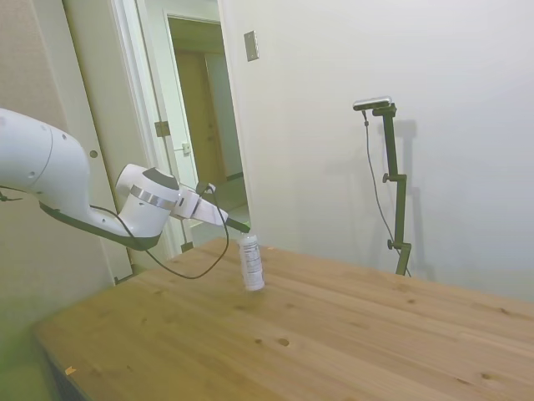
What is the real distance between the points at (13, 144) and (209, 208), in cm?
40.2
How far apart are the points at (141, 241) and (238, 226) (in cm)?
27.1
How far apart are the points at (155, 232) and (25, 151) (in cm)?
30.2
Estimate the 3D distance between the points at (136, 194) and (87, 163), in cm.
15.2
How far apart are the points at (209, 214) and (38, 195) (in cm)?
34.2
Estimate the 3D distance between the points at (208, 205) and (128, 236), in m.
0.187
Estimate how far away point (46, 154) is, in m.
0.478
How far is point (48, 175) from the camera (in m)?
0.495
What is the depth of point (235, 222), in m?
0.882
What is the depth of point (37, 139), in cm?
47.0
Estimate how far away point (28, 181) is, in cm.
47.8
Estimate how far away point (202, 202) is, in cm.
77.8
